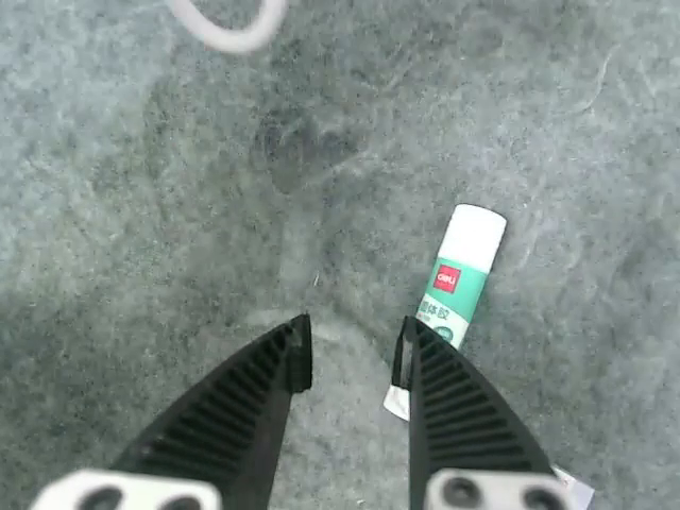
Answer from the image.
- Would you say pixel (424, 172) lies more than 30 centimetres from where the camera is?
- Nope
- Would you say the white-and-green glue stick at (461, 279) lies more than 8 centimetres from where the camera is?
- Yep
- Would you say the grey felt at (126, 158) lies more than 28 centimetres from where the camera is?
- Nope
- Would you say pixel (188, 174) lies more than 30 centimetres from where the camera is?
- Nope
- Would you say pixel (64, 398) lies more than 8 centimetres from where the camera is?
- Yep
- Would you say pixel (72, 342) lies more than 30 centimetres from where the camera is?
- Nope
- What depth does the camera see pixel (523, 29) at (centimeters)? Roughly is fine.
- 20 centimetres
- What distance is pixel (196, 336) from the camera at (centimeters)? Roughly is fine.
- 20 centimetres
